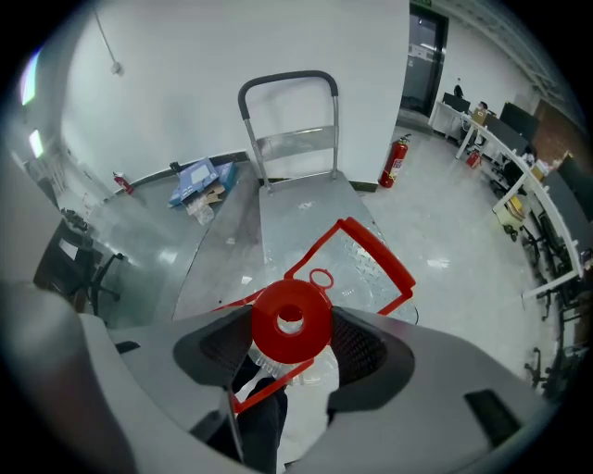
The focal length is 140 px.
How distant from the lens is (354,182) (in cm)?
104.2

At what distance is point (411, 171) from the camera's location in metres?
1.204

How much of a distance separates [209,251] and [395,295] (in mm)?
964

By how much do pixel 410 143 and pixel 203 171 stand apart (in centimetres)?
274.5

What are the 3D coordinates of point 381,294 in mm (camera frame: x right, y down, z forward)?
(364, 242, 522)

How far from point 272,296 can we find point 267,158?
0.853m

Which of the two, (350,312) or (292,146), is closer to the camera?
(350,312)

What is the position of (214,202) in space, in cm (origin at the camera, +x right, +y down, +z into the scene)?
(-50.9, -22.5, 78.7)

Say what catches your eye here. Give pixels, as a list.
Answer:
- red cap (290,322)
- red carry handle (384,258)

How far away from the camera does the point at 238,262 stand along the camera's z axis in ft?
2.938

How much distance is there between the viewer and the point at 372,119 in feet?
2.021

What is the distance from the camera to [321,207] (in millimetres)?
811

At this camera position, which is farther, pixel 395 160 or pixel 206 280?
pixel 395 160

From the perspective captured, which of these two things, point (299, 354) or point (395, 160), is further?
point (395, 160)

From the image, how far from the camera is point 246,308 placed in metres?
0.088

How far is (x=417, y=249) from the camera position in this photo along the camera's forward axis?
0.779 metres

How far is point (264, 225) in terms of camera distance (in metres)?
0.799

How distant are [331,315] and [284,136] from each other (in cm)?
84.5
